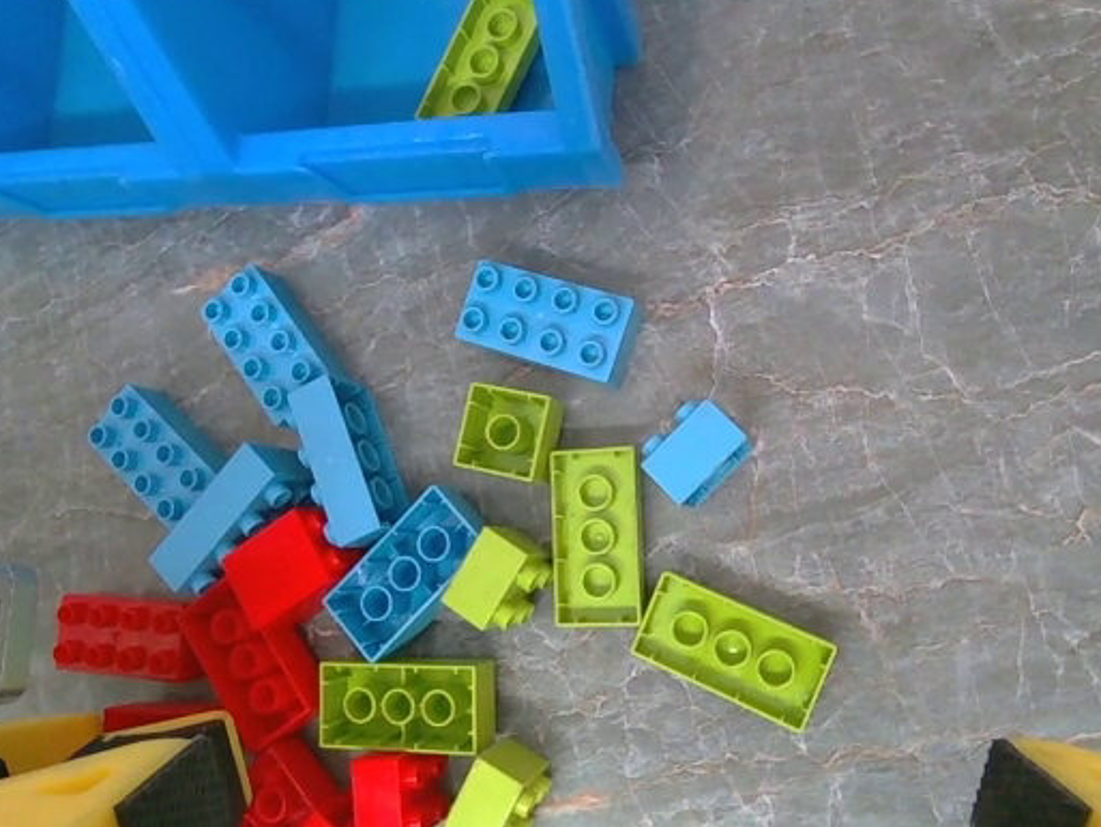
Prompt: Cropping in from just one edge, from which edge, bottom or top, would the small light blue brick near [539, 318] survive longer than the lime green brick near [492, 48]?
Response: Top

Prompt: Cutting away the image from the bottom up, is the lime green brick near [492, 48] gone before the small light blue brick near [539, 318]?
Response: No

